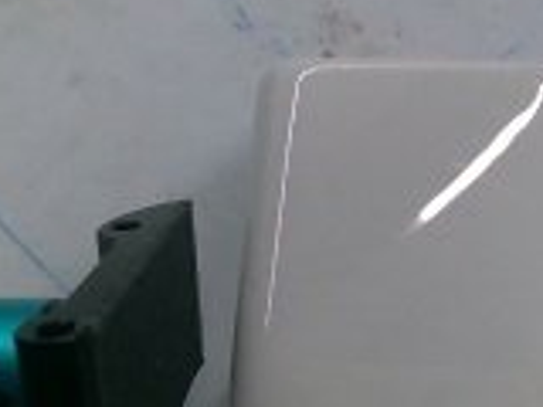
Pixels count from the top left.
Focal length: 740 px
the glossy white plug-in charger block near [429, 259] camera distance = 0.085 m.
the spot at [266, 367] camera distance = 0.085 m.
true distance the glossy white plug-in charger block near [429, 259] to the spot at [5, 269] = 0.071 m.
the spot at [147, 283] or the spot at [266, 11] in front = The spot at [147, 283].
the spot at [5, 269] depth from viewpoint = 0.122 m.
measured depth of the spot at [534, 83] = 0.090 m.
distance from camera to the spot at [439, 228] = 0.086 m.
